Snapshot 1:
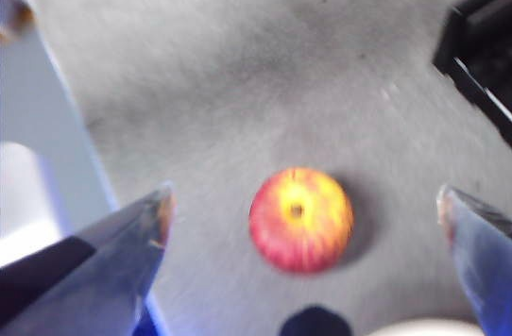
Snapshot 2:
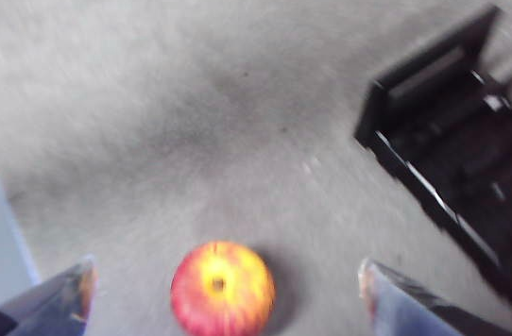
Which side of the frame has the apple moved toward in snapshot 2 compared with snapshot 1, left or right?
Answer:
left
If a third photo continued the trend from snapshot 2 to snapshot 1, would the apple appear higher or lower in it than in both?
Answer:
higher
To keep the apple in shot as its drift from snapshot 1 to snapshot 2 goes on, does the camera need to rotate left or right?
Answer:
left
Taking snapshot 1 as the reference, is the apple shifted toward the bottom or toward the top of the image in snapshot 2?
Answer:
toward the bottom
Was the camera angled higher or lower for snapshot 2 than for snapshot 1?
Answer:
higher
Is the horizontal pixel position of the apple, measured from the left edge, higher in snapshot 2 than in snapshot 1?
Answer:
no
